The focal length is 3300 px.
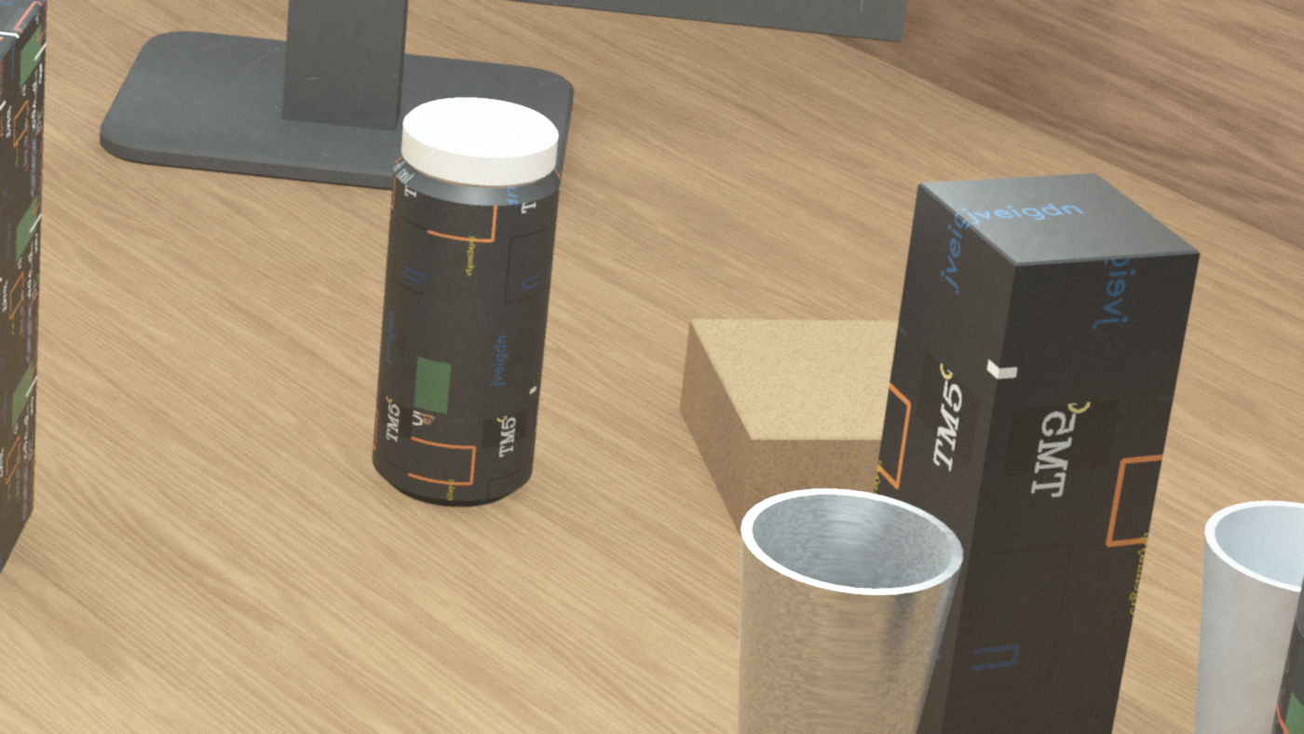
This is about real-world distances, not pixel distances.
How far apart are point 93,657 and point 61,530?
9.3 centimetres

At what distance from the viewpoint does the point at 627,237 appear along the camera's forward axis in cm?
152.9

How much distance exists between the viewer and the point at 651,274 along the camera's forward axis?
4.897ft

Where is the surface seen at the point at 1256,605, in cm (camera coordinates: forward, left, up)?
(109.6, -20.1, -7.9)

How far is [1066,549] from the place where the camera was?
1.089 m

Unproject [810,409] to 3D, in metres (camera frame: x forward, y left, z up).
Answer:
(1.277, -0.061, -0.016)

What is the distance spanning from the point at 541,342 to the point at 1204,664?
0.285 meters

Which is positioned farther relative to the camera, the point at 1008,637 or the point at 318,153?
the point at 318,153

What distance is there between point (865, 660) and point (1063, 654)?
0.125 metres

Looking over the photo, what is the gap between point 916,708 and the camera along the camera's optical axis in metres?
1.032

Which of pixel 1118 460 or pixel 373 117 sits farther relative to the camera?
pixel 373 117

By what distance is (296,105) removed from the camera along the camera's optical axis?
159.2 cm

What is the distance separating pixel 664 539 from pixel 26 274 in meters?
0.263

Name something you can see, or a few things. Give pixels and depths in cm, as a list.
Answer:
- monitor (368, 88): 158.7 cm
- jar (466, 301): 122.2 cm

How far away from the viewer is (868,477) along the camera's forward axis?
126.6 cm

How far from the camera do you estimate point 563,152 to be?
1597 millimetres

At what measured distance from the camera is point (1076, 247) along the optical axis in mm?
1049

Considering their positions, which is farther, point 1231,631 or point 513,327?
point 513,327
